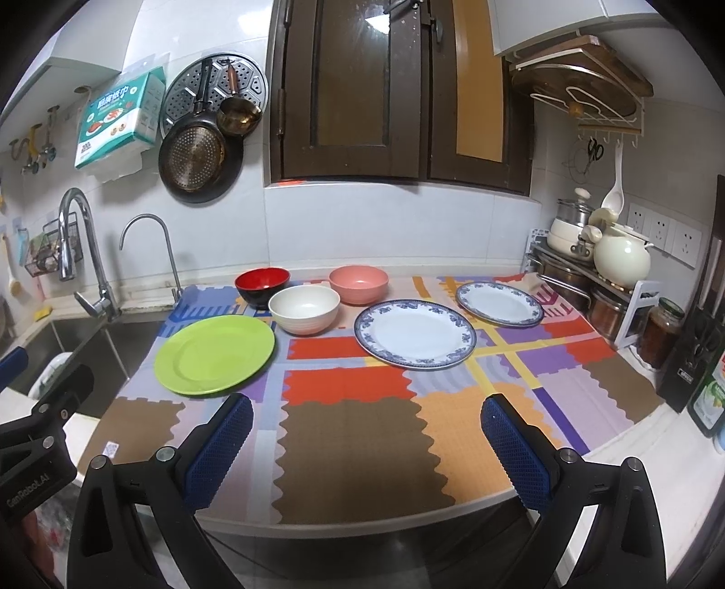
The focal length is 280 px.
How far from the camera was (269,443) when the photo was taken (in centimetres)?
27.6

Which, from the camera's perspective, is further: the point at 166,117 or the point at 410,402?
the point at 166,117

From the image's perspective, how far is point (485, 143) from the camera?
619mm

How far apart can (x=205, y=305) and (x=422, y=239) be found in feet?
1.76

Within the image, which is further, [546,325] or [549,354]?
[546,325]

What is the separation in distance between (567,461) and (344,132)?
0.69 metres

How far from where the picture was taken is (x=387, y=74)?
0.44 metres

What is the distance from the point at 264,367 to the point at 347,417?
156 mm

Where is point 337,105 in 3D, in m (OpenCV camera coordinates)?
(-0.069, -0.481, 0.520)

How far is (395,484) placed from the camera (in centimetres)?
23.9

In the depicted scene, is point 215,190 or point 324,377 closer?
point 324,377

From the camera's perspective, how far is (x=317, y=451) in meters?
0.27

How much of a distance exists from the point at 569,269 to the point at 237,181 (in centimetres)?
80.3

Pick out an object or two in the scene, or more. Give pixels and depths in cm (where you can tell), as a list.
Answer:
- red-and-black bowl (262, 286)
- pink bowl (358, 283)
- green plate (215, 354): 40.2 cm
- cream bowl (304, 309)

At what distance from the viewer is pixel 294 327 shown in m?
0.44

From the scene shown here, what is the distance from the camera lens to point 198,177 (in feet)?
1.53

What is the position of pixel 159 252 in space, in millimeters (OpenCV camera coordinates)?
(-534, -152, 563)

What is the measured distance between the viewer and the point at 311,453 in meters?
0.27
